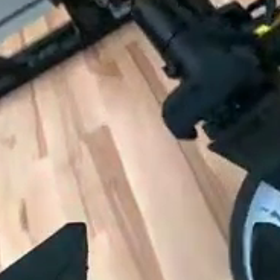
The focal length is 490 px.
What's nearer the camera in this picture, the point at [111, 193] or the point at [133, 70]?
the point at [111, 193]
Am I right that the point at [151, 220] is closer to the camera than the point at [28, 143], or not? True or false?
true
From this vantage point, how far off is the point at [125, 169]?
around 586 millimetres
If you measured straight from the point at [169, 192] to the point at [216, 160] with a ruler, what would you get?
around 61 millimetres
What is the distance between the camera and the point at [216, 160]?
around 536 millimetres
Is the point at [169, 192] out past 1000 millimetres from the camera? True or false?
false
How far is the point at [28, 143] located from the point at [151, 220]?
around 262 millimetres
